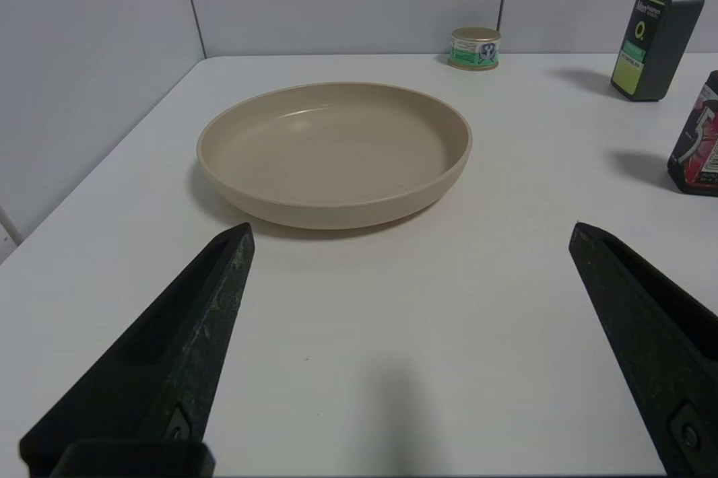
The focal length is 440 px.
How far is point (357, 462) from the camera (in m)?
0.182
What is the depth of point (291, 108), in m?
0.417
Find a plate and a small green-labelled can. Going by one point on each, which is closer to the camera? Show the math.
Plate: at (333, 155), depth ≈ 37.2 cm
Small green-labelled can: at (473, 56), depth ≈ 53.7 cm
Compare the depths: 37.2 < 53.7
Answer: plate
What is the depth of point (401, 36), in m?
0.596
